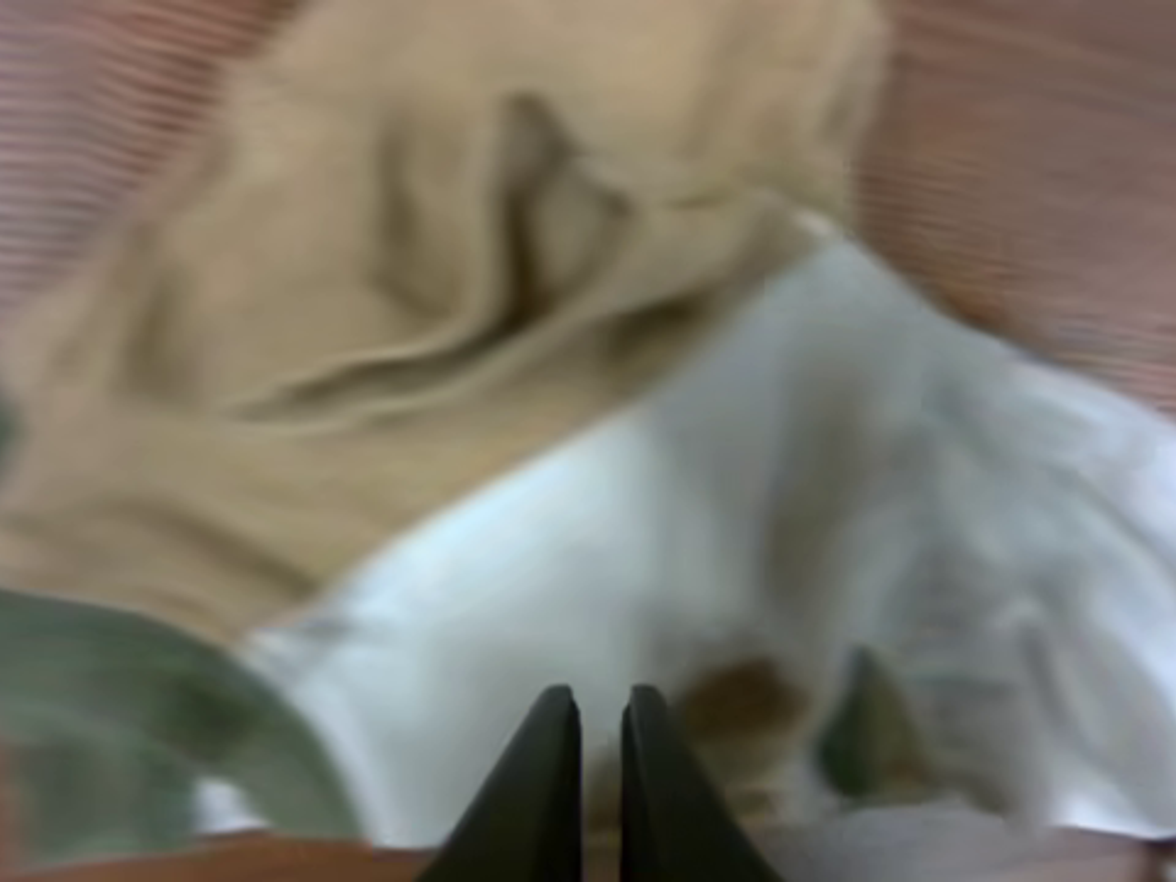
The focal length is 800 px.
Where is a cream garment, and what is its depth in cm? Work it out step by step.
Pixel: (878, 488)
Edge pixels: (816, 817), (840, 242)
Span in the image = √((840 − 816)² + (817 − 242)²) = 576 px
Actual span ≈ 12.1 cm
Depth = focal length × actual span / span in the image = 800 × 12.1 / 576 = 16.8 cm
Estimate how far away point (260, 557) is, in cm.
12.5
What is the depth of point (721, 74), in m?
0.135
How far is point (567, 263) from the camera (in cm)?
13.2
